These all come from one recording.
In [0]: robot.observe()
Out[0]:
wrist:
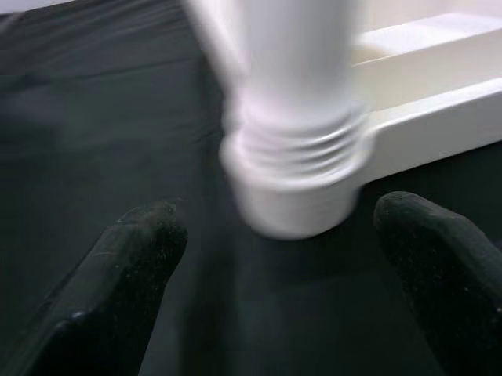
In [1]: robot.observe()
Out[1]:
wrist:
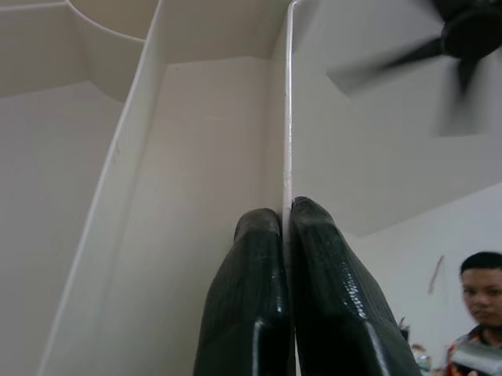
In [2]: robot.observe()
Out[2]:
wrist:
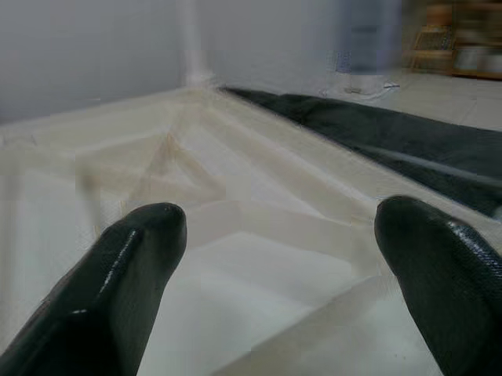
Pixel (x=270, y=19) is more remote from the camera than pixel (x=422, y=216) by 75.1 cm.
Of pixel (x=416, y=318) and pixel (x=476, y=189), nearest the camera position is pixel (x=416, y=318).
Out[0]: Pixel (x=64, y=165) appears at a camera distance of 19.3 cm.
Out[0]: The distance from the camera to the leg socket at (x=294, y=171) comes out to 11.5 cm.
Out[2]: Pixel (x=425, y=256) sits 7.7 cm from the camera.
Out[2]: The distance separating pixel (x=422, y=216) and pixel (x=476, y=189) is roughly 25.3 cm.
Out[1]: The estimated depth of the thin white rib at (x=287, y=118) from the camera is 10.9 cm.
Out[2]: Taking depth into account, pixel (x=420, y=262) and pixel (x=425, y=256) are 0.3 cm apart.
